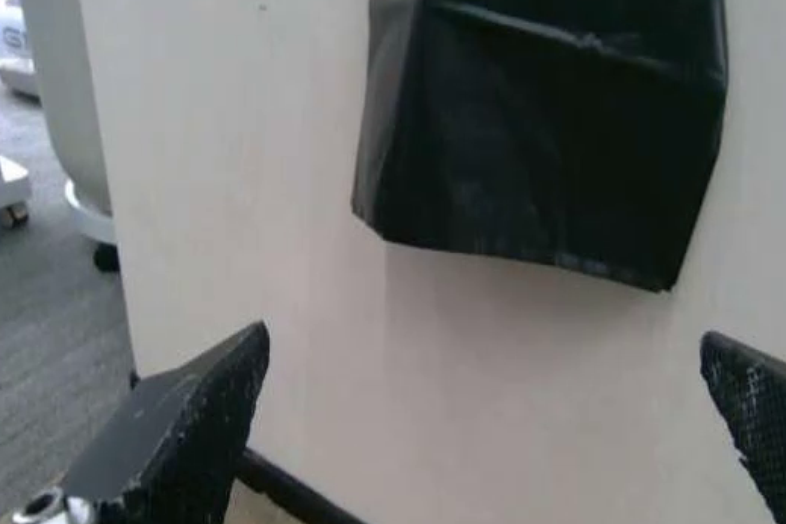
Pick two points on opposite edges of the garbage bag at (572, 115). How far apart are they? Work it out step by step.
Physical size ≈ 25.0 cm
Edge pixels: (367, 96), (720, 129)
Size in pixels = √((720 − 367)² + (129 − 96)²) = 355 px
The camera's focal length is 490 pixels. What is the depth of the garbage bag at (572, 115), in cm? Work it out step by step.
Distance = focal length × physical size ÷ size in pixels = 490 × 25.0 ÷ 355 = 34.5 cm
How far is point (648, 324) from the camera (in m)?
0.408
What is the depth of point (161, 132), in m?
0.594
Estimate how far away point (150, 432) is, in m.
0.078
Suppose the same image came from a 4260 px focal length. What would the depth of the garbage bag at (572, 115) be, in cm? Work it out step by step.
Distance = focal length × physical size ÷ size in pixels = 4260 × 25.0 ÷ 355 = 300.0 cm
